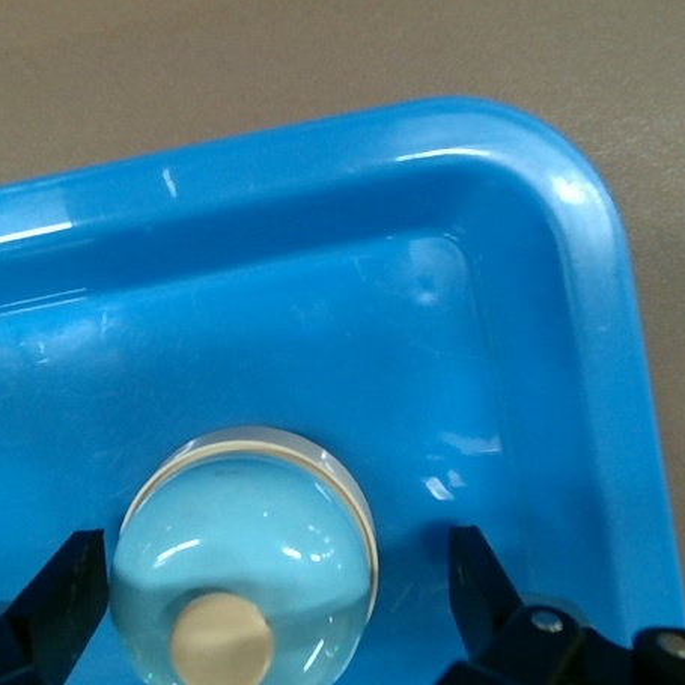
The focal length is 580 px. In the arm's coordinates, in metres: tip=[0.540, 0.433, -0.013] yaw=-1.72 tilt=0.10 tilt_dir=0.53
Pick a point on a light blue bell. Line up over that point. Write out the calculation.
Light blue bell: pixel (247, 565)
Spot straight below the gripper: (276, 538)
Gap right in the picture ≈ 0.000 m
Gap up in the picture ≈ 0.014 m, after correcting for the viewing angle (in raw pixels, the point is below the landing spot)
Picture right, in the arm's axes = (cos(yaw), sin(yaw)) = (cos(-1.72), sin(-1.72)) = (-0.149, -0.989)
Picture up, in the arm's axes = (-sin(yaw), cos(yaw)) = (0.989, -0.149)
Move = gap right * picture right + gap up * picture up = 0.000 * (-0.149, -0.989) + 0.014 * (0.989, -0.149) = (0.014, -0.002) m
Target = tip + move = (0.540, 0.433) + (0.014, -0.002) = (0.554, 0.431) m
Length of the move = sqrt(0.014^2 + (-0.002)^2) = 0.014 m
Lined up to begin with (within 0.02 m)? 0.014 < 0.02, so yes
